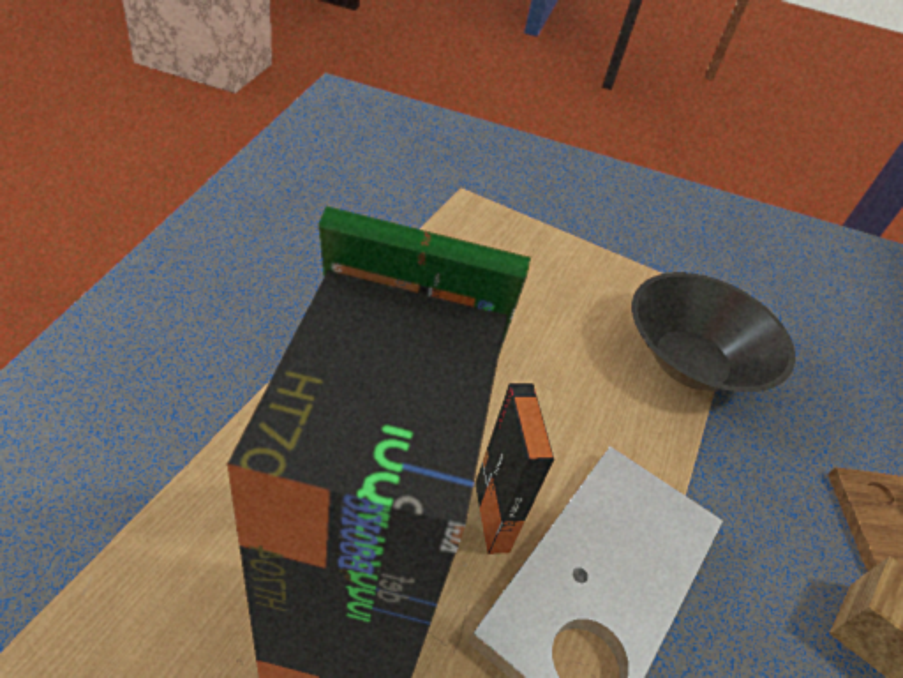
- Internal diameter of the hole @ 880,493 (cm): 1.7
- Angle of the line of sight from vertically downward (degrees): 45
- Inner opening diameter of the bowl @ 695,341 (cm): 11.3
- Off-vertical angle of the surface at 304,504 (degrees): 0
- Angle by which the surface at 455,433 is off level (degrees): 0
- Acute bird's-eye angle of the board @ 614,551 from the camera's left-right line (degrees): 53
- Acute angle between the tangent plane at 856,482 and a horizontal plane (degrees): 0
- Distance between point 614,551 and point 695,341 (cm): 21.8
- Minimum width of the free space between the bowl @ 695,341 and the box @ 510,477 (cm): 14.4
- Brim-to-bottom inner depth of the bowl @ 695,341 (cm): 3.3
